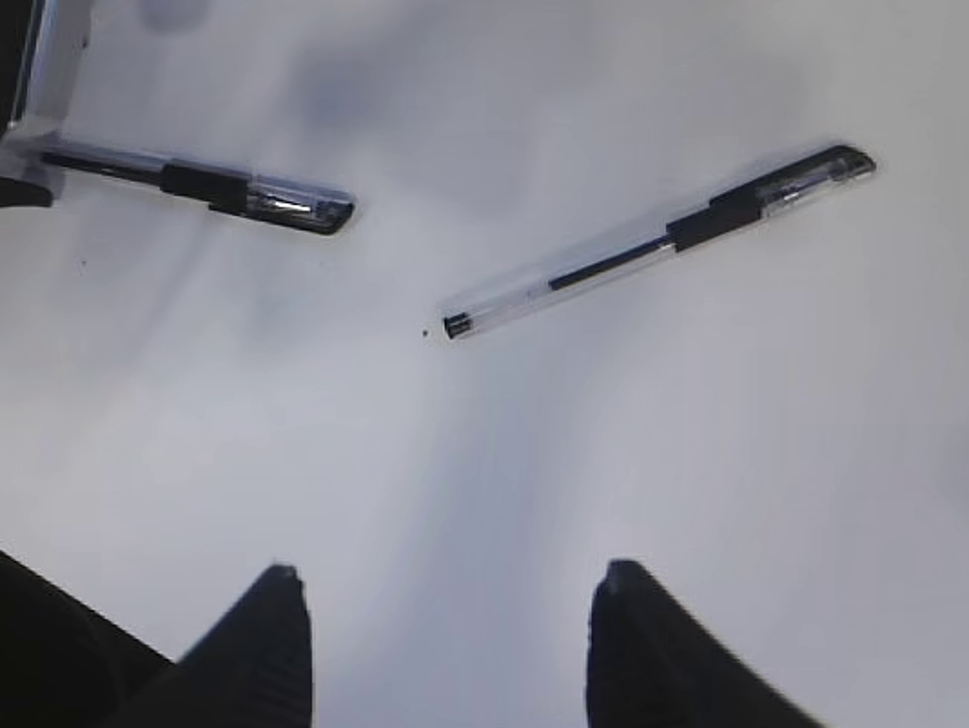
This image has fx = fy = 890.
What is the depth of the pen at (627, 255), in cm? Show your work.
Physical size ≈ 15.0 cm
Edge pixels: (447, 331), (865, 155)
Size in the image = √((865 - 447)² + (331 - 155)²) = 454 px
Depth = focal length × physical size / size in the image = 890 × 15.0 / 454 = 29.4 cm
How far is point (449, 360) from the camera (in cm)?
31.9
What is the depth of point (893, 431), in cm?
30.7
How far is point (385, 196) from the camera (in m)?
0.32
